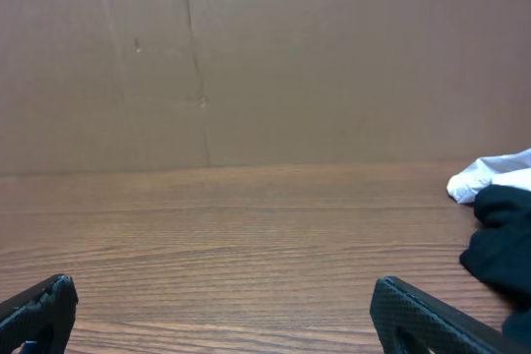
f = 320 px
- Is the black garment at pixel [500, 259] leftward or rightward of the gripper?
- Should be right.
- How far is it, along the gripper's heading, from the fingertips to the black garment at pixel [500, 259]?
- About 17.7 cm, forward only.
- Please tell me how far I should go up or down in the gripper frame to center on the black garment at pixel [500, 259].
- It's 13.0 cm down in the gripper's frame.
